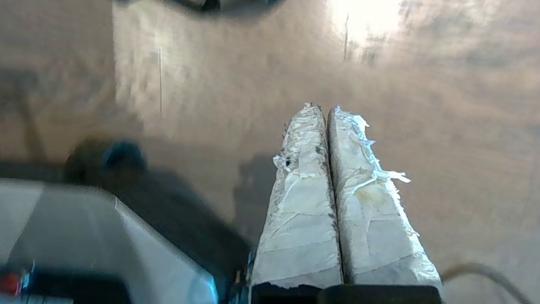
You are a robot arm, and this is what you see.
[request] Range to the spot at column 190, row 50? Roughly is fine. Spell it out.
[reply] fifty-seven centimetres
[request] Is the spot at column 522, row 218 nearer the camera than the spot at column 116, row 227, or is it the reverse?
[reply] the spot at column 116, row 227
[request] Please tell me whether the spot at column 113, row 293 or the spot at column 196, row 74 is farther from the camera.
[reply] the spot at column 196, row 74
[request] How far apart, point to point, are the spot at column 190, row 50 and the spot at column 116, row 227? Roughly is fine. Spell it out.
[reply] thirty-one centimetres
